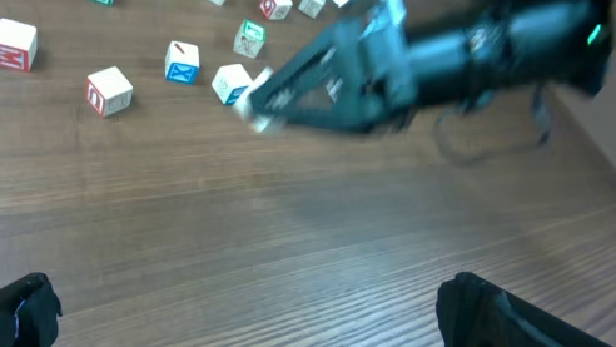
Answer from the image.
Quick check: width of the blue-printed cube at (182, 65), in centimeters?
3.4

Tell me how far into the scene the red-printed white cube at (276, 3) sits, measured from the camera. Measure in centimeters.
55.5

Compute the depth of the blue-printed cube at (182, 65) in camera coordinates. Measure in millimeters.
425

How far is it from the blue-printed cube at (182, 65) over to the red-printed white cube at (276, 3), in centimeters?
20.2

